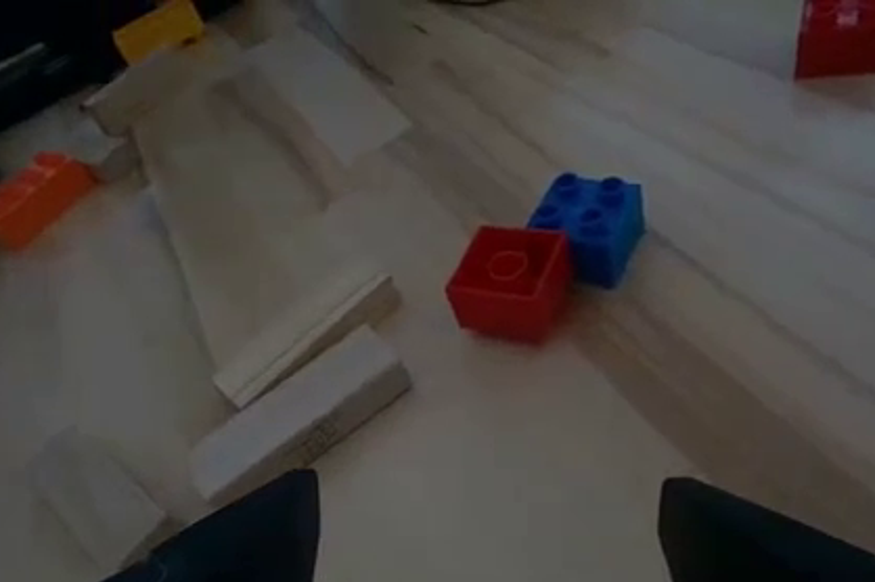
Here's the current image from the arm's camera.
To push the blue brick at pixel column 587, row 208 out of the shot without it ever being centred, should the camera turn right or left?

left

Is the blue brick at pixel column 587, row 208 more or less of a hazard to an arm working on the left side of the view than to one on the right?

less

